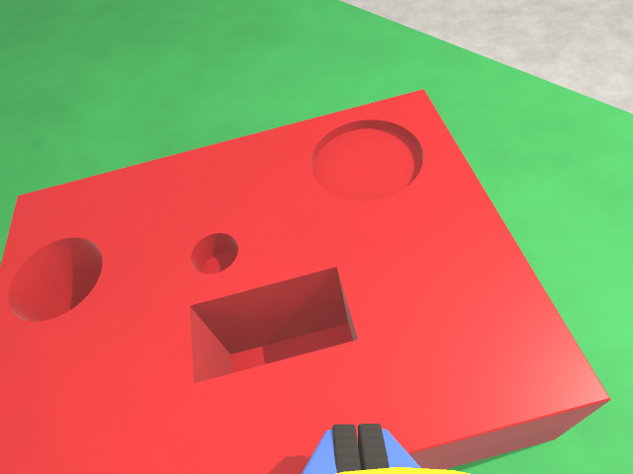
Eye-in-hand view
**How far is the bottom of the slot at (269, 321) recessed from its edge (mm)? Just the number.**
51

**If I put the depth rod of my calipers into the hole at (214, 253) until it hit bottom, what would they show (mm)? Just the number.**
13

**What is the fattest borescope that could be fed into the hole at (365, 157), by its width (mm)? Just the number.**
50

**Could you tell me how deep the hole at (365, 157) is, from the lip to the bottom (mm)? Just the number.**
5

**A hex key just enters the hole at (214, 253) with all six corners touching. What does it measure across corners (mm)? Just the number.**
20

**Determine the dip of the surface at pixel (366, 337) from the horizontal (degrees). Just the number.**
0

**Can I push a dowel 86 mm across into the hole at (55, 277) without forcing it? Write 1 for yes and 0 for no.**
0

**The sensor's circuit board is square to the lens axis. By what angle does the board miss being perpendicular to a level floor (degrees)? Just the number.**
54

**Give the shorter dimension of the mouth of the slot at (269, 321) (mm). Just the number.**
30

